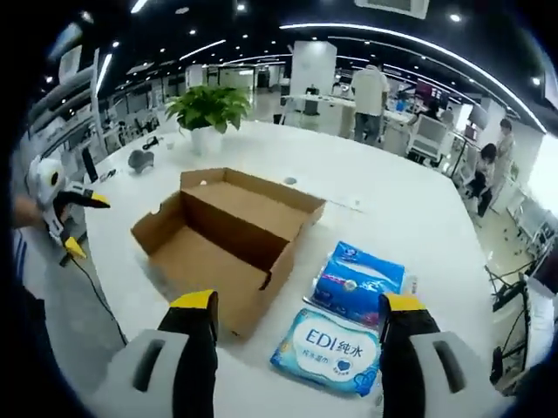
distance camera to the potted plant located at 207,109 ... 57 centimeters.
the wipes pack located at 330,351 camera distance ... 17 centimeters.
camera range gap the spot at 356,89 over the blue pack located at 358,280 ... 179 centimeters.
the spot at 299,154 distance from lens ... 73 centimeters.
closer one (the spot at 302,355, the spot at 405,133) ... The spot at 302,355.
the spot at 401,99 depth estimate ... 399 centimeters.
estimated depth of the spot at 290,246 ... 26 centimeters.
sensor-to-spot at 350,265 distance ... 27 centimeters.
